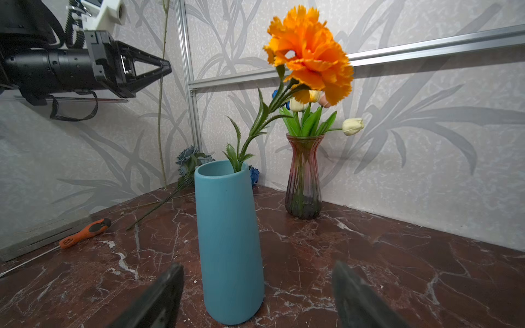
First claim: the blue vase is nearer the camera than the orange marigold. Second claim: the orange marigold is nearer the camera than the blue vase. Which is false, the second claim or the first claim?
the first claim
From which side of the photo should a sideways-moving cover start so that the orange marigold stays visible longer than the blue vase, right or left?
left
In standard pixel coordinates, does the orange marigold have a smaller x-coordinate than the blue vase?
no
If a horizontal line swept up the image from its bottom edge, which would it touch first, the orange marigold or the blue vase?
the blue vase
